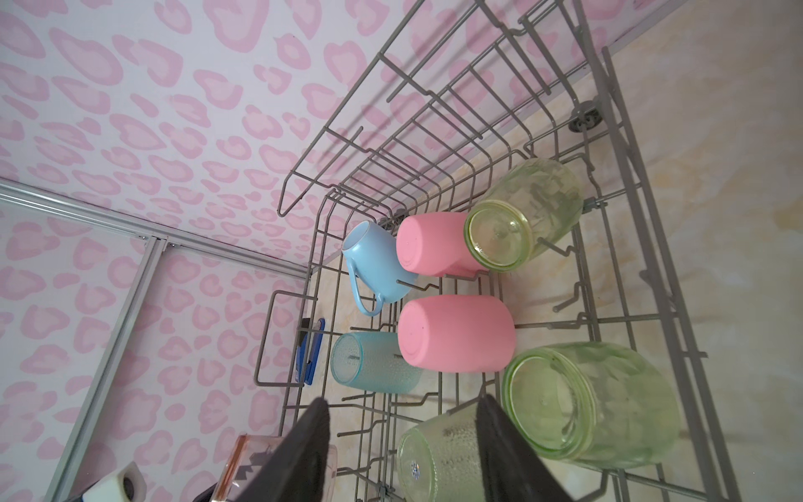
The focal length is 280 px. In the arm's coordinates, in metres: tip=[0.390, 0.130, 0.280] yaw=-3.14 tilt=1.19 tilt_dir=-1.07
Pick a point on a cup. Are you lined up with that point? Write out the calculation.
Cup: at (456, 330)
Where the gripper would land if lowered vertically: (564, 410)
Offset right in the image ≈ -0.083 m
Offset up in the image ≈ 0.062 m
Image right, in the arm's axes = (cos(yaw), sin(yaw)) = (cos(-3.14), sin(-3.14)) = (-1.000, -0.002)
Image up, in the arm's axes = (-sin(yaw), cos(yaw)) = (0.002, -1.000)
Move = offset right × image right + offset up × image up = -0.083 × (-1.000, -0.002) + 0.062 × (0.002, -1.000) = (0.083, -0.062) m
Target = tip + move = (0.390, 0.130) + (0.083, -0.062) = (0.473, 0.068) m
Length of the move = √(0.083² + (-0.062)²) = 0.104 m
Lined up (within 0.02 m)? 0.104 ≥ 0.02, so no
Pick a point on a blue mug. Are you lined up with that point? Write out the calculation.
Blue mug: at (369, 244)
Where the gripper would land if lowered vertically: (564, 410)
Offset right in the image ≈ -0.203 m
Offset up in the image ≈ 0.190 m
Image right, in the arm's axes = (cos(yaw), sin(yaw)) = (cos(-3.14), sin(-3.14)) = (-1.000, -0.002)
Image up, in the arm's axes = (-sin(yaw), cos(yaw)) = (0.002, -1.000)
Move = offset right × image right + offset up × image up = -0.203 × (-1.000, -0.002) + 0.190 × (0.002, -1.000) = (0.203, -0.190) m
Target = tip + move = (0.390, 0.130) + (0.203, -0.190) = (0.593, -0.060) m
Length of the move = √(0.203² + (-0.190)²) = 0.278 m
Lined up (within 0.02 m)? 0.278 ≥ 0.02, so no
